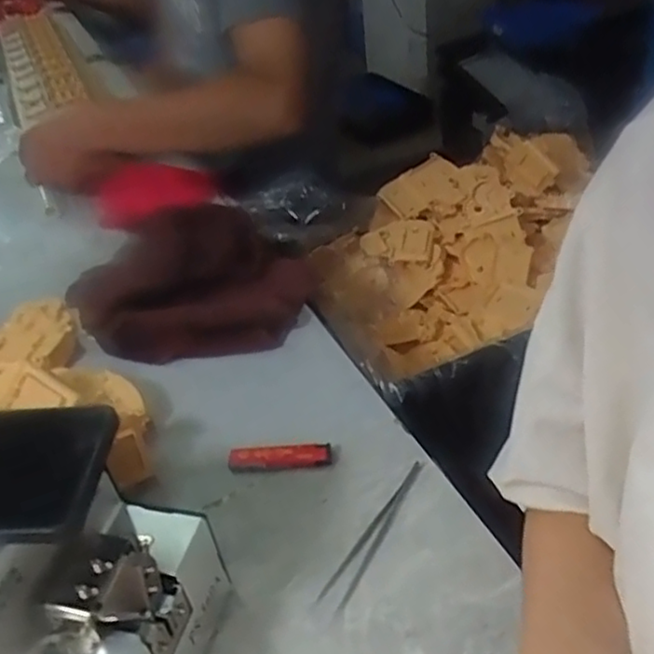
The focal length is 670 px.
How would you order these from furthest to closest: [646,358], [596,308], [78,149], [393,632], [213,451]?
1. [78,149]
2. [213,451]
3. [393,632]
4. [596,308]
5. [646,358]

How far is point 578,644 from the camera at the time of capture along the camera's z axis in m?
0.278

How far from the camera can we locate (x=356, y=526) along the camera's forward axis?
465 mm

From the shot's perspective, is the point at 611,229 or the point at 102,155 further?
the point at 102,155

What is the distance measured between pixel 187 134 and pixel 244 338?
400mm

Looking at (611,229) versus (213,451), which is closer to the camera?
(611,229)

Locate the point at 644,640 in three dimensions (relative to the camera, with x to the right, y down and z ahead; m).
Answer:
(0.126, 0.125, 0.266)

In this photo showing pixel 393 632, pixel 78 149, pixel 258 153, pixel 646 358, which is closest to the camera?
pixel 646 358

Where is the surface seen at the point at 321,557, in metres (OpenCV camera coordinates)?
(-0.003, 0.156, 0.451)

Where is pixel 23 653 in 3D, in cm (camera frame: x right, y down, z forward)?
(-15.0, 16.2, 33.1)

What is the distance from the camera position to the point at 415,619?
413 mm

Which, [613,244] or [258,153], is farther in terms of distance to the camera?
[258,153]

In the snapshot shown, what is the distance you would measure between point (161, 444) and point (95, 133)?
46.5 centimetres

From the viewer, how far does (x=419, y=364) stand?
80.6 cm

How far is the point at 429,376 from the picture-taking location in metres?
0.613

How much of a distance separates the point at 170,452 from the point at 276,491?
100 mm

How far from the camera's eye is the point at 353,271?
876 millimetres

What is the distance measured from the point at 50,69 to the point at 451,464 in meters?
1.129

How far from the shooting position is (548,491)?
35.5cm

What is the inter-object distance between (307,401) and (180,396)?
0.116 metres

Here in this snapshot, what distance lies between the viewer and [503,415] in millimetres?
586

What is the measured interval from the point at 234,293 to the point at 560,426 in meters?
0.409

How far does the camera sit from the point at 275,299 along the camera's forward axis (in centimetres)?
68.1
